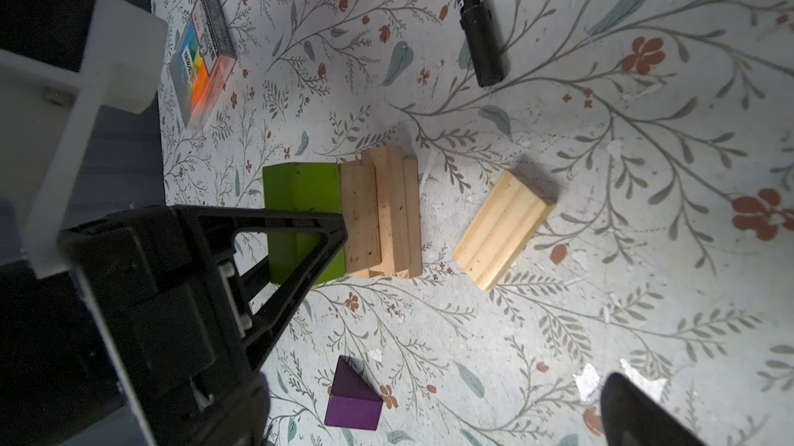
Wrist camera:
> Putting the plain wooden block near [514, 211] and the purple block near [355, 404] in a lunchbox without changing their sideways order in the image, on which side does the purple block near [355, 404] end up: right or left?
Left
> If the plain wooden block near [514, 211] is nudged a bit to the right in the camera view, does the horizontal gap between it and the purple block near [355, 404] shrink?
No
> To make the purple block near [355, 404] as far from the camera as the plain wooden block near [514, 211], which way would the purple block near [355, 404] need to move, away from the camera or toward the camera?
Toward the camera
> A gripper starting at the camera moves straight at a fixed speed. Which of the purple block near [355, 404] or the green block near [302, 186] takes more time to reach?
The purple block
